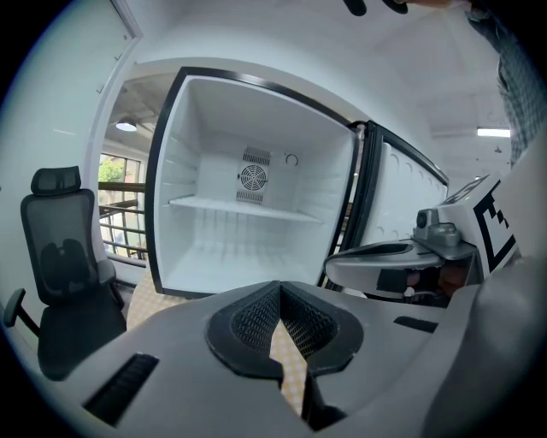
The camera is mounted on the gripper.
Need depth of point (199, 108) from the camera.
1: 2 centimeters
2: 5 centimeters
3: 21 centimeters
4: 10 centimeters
3: 21 centimeters
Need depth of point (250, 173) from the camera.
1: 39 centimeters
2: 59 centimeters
1: 39 centimeters
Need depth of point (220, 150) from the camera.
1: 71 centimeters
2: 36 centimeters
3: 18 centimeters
2: 36 centimeters
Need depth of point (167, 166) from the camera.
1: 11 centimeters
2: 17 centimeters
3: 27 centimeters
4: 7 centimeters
2: 17 centimeters
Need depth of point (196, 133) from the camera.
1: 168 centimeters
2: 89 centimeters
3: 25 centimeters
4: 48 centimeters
3: 25 centimeters
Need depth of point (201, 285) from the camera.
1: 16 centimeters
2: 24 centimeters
2: 24 centimeters
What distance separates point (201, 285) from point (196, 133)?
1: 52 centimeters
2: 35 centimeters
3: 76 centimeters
2: 35 centimeters
